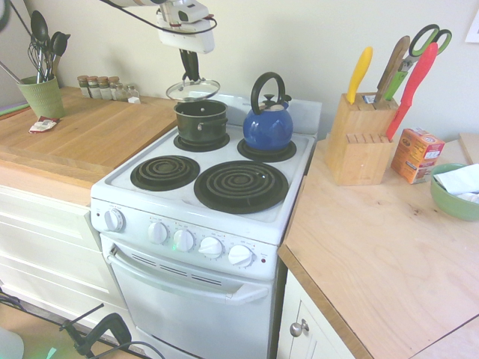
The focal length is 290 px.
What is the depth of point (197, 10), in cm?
71.6
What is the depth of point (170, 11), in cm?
72.6
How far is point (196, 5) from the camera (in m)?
0.73
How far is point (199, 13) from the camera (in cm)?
71.3
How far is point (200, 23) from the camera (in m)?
0.73
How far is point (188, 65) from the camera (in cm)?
84.9
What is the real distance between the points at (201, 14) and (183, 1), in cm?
5.5
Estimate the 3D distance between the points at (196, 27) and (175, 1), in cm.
7.8
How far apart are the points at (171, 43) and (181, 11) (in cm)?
13.6
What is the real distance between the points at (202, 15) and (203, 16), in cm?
0.3
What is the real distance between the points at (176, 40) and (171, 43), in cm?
2.9
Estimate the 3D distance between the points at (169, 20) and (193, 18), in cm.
7.8
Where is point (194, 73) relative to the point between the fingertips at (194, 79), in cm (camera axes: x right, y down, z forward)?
0.4, -1.0, -2.4
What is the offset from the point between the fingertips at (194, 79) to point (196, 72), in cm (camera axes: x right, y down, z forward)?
0.8, -1.4, -2.2
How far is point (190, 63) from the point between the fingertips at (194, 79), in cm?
5.6
